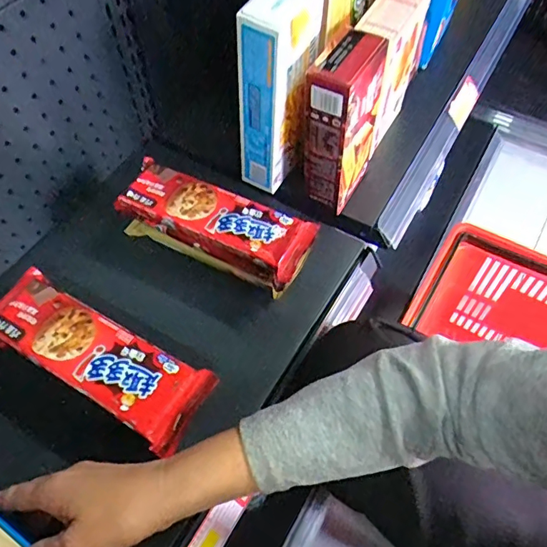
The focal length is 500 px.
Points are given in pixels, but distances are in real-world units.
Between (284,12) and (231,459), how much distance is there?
1.265 feet

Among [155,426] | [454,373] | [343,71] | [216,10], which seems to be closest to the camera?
[454,373]

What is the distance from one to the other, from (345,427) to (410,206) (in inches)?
29.10

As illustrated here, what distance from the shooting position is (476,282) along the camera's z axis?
2.881ft

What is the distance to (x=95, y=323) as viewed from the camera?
1.544ft

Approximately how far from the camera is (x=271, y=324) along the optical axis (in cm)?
57.1

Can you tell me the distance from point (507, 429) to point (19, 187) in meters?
0.521

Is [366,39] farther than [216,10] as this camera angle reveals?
No

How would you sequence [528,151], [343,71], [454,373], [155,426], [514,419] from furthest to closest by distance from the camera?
[528,151] → [343,71] → [155,426] → [454,373] → [514,419]

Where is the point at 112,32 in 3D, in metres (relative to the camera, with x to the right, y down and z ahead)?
(-0.180, -0.269, 0.557)

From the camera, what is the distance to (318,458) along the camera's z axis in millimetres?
369

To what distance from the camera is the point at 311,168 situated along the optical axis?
58.0cm

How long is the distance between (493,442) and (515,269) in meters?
0.552

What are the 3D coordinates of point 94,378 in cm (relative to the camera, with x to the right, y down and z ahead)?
(-15.9, 9.4, 44.4)

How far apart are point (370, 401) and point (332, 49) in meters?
0.344

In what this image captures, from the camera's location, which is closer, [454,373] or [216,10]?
[454,373]

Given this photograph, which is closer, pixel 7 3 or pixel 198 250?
pixel 7 3

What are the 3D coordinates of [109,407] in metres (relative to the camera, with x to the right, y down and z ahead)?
(-0.142, 0.116, 0.432)

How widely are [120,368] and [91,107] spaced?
1.031 feet

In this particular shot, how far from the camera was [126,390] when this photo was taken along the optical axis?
439 millimetres

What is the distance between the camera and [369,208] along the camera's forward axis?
1085 mm

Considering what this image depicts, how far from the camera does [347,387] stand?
15.20 inches

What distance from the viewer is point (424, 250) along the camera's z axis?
1129 mm
